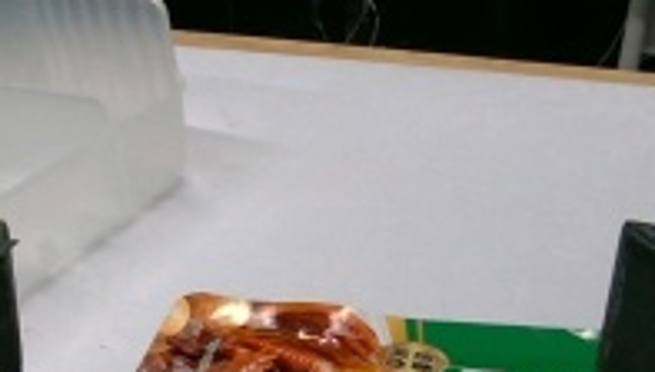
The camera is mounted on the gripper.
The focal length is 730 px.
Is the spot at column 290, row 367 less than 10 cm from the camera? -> Nope
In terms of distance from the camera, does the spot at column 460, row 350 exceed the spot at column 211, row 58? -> Nope
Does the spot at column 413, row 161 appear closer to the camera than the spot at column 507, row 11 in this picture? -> Yep
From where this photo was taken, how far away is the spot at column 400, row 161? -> About 38.7 cm
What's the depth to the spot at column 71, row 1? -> About 38.5 cm
